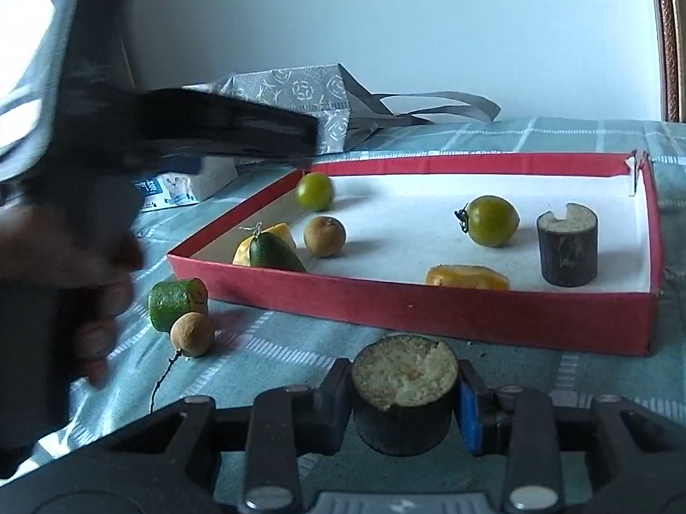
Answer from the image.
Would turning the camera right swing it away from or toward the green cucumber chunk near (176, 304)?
away from
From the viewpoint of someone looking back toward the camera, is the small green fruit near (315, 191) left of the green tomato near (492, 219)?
no
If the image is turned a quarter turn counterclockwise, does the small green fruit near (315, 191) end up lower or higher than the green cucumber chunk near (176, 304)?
higher
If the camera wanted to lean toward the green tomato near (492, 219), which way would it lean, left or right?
right
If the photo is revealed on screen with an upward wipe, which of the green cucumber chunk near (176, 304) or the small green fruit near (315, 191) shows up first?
the green cucumber chunk
